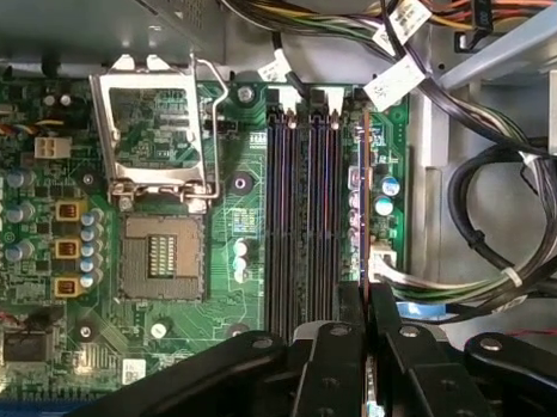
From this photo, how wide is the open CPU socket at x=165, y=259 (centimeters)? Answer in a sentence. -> For the open CPU socket at x=165, y=259, the width is 4.0 cm.
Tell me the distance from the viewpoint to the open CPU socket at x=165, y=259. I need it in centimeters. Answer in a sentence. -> Along the camera's viewing axis, the open CPU socket at x=165, y=259 is 23.1 cm out.
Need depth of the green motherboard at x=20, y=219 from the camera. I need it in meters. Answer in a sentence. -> Along the camera's viewing axis, the green motherboard at x=20, y=219 is 0.228 m out.
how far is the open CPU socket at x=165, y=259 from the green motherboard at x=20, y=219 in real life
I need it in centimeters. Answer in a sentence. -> Measured in 3D, the distance from the green motherboard at x=20, y=219 to the open CPU socket at x=165, y=259 is 7.3 cm.
